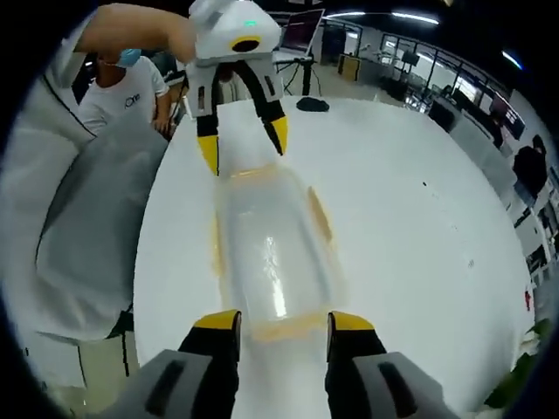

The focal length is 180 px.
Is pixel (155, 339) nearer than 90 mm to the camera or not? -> no
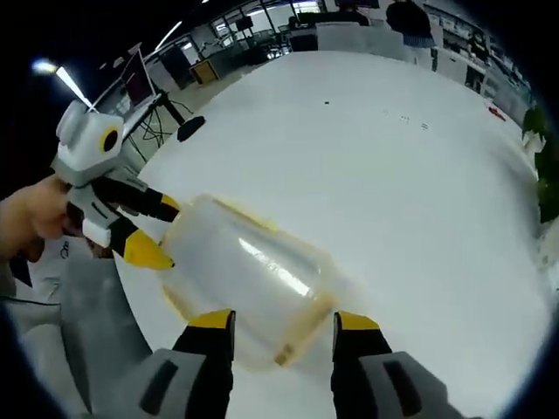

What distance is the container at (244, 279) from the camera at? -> 214 mm
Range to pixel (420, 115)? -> 247 mm
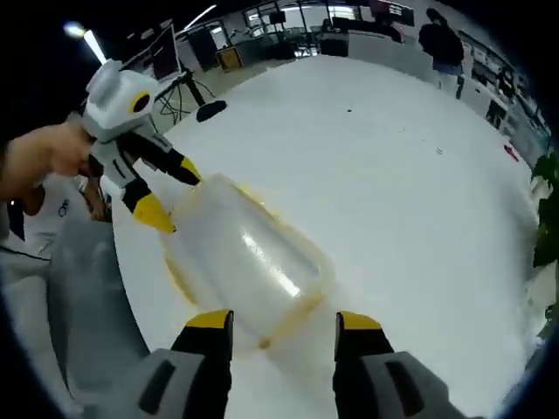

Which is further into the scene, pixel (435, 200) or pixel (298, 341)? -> pixel (435, 200)
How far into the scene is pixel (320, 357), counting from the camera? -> 156 mm
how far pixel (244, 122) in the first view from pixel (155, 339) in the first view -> 511 mm
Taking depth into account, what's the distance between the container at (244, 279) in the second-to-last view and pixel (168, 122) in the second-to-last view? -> 3225 mm
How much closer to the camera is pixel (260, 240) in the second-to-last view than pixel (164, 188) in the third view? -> 104 mm
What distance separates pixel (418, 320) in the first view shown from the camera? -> 179 mm
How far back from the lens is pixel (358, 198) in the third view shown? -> 233 mm
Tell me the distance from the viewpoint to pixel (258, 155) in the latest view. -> 312 mm
